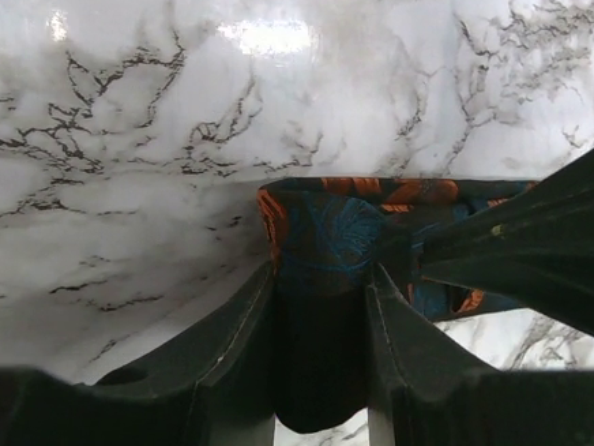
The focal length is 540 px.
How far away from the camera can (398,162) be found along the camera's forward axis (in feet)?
0.690

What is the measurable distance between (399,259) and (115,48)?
0.095 meters

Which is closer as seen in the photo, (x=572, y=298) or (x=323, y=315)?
(x=323, y=315)

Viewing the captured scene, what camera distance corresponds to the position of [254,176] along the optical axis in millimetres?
171

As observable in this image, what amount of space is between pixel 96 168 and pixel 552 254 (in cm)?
12.3

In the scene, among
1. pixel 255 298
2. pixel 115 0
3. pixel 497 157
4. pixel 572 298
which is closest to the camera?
pixel 255 298

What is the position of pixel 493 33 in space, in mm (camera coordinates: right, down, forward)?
(90, -86, 233)

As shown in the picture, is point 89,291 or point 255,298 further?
point 89,291

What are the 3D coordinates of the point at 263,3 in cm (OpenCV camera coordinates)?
(-1.0, -6.7, 16.1)

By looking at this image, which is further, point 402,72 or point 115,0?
point 402,72

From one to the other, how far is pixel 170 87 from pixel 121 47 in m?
0.016

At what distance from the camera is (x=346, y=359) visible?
122 mm

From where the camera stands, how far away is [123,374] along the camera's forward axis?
7.8 centimetres

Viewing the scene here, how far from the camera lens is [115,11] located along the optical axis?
5.38 inches

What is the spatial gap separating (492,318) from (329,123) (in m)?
0.156

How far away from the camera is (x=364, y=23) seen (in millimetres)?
186

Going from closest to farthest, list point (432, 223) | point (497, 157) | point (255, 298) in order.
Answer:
point (255, 298), point (432, 223), point (497, 157)

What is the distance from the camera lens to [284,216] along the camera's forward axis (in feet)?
0.404

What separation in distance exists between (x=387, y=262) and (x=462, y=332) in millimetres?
140

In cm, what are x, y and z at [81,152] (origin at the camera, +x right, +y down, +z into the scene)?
(-5.4, -1.8, 13.9)

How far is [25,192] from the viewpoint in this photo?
0.133 metres

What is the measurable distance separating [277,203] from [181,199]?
43mm

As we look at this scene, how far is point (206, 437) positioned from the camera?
67 millimetres
